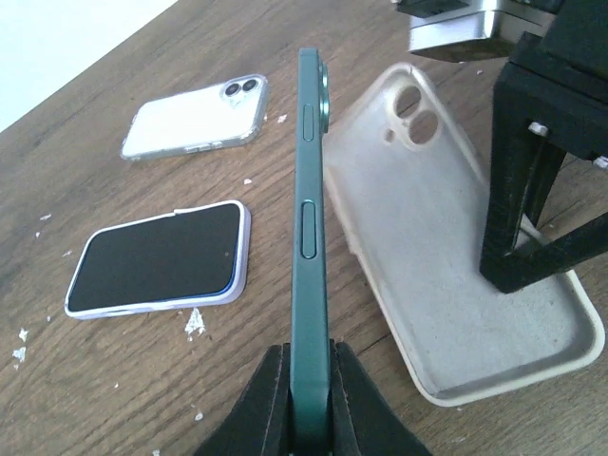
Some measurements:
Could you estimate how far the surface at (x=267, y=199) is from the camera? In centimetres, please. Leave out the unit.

27.4

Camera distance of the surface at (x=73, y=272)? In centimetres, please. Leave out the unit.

31.4

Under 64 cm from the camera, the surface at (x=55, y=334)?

yes

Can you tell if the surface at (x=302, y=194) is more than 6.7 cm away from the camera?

yes

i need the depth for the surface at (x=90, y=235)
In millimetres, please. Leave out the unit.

329

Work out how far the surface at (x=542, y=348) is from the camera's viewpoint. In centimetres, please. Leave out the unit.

14.1

